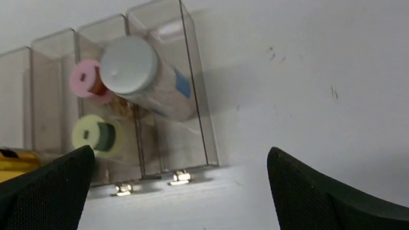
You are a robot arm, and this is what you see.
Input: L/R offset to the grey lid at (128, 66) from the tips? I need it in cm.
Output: 5.1 cm to the left
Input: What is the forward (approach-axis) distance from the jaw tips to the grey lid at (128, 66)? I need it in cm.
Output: about 12.5 cm
